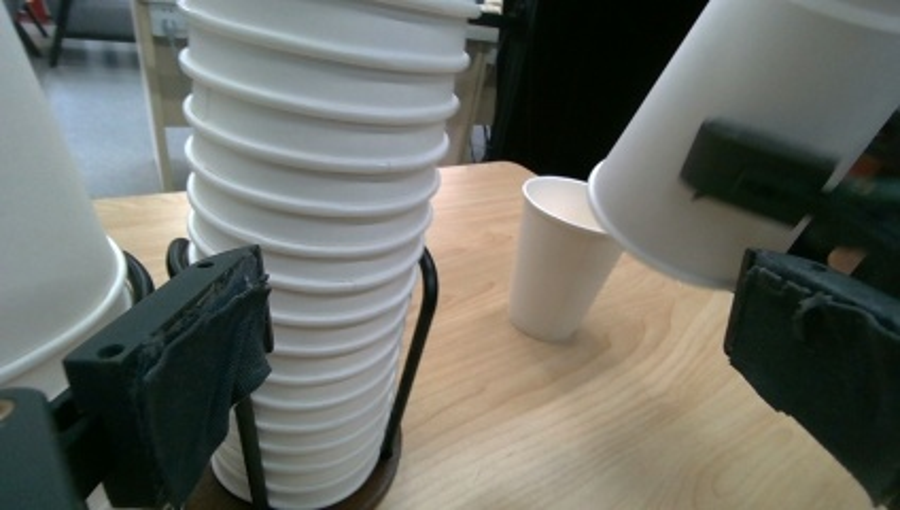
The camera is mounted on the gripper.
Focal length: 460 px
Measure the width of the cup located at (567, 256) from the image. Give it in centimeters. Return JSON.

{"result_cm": 6.8}

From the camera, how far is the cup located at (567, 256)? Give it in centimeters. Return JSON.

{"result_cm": 31.8}

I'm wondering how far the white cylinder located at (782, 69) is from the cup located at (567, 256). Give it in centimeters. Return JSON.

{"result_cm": 19.1}

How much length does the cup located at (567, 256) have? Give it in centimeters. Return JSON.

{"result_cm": 12.7}

